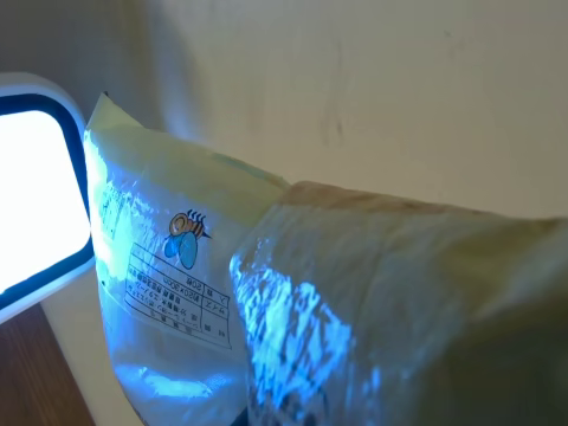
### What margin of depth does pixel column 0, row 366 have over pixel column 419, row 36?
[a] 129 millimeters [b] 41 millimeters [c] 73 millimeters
c

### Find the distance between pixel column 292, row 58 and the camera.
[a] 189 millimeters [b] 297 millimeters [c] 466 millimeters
a

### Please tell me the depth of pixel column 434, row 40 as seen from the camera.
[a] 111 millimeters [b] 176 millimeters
b

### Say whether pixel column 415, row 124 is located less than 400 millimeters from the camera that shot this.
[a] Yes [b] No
a

